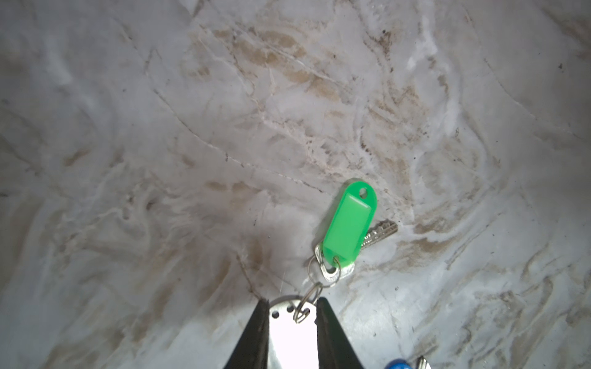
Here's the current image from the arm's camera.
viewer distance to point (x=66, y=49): 3.9 inches
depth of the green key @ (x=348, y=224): 4.6 inches
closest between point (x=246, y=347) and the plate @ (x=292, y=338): point (x=246, y=347)
